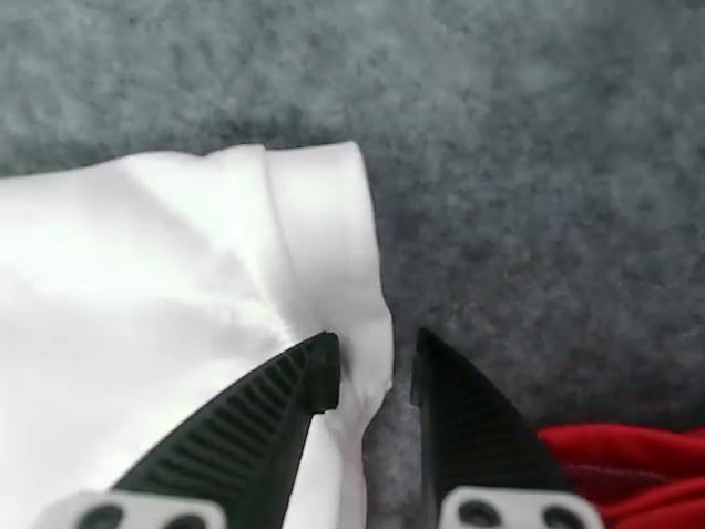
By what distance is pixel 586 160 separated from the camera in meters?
0.109

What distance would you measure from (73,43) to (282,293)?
6.6 cm

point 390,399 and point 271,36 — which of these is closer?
point 271,36

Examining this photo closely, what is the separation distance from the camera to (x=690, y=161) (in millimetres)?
109

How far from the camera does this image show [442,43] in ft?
0.333

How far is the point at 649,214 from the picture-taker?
0.113 m

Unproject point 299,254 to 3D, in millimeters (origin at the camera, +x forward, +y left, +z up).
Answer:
(110, 12, 2)

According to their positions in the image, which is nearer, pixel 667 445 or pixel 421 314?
pixel 667 445

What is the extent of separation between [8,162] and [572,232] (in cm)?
12.6

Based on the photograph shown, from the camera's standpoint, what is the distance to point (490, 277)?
0.388 feet

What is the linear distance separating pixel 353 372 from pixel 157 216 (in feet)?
0.184

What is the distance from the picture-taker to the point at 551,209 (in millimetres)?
113

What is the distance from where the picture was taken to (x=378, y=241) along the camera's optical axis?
0.377 feet

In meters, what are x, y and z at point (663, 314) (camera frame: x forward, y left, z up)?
(0.121, -0.076, -0.012)

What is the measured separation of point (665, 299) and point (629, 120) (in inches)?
1.76

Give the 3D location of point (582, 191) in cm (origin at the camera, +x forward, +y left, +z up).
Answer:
(11.1, -5.2, 1.6)

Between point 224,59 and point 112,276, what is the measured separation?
5.2 cm

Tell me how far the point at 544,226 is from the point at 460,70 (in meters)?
0.040

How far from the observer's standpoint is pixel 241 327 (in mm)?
116

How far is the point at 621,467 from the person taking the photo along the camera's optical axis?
9.8cm
